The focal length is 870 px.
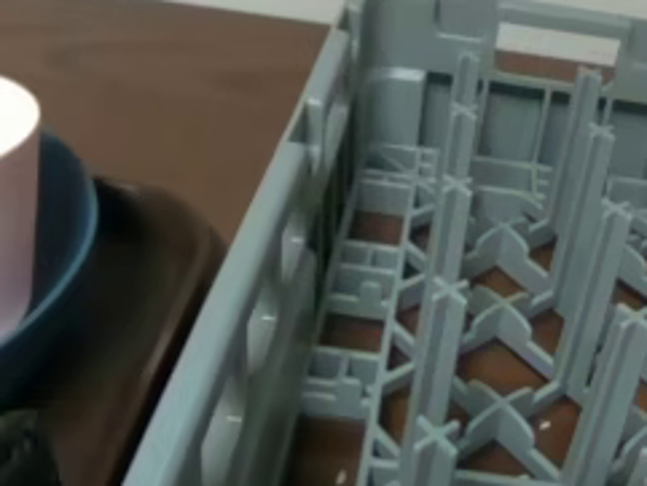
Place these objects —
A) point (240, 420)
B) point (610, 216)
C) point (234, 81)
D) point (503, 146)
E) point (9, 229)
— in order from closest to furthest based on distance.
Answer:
point (240, 420)
point (610, 216)
point (9, 229)
point (503, 146)
point (234, 81)

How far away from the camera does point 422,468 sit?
213 millimetres

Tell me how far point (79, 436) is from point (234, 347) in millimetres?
120

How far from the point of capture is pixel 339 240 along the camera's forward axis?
370mm

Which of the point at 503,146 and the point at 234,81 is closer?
the point at 503,146

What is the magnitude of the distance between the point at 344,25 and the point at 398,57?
0.167 feet

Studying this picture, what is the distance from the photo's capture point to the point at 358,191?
1.315ft

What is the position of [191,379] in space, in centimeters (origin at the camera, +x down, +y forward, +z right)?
(2.9, 19.5, -2.7)

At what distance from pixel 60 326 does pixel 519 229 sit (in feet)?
0.631

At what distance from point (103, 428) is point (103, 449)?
0.034 feet

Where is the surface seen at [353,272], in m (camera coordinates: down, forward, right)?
(0.012, 0.364, 0.013)

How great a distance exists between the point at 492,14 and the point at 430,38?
30mm

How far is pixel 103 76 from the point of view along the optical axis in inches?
20.78

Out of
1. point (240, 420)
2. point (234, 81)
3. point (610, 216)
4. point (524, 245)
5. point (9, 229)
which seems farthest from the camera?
point (234, 81)

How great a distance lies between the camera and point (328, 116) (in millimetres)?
320

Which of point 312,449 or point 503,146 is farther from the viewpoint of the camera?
point 503,146

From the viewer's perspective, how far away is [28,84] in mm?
513

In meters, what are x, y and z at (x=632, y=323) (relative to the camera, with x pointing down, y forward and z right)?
(0.023, 0.243, 0.089)

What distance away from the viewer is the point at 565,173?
15.96 inches

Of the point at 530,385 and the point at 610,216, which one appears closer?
the point at 610,216

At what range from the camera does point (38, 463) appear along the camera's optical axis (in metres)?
0.101

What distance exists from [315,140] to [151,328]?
0.372 ft

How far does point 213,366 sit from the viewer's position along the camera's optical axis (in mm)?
200
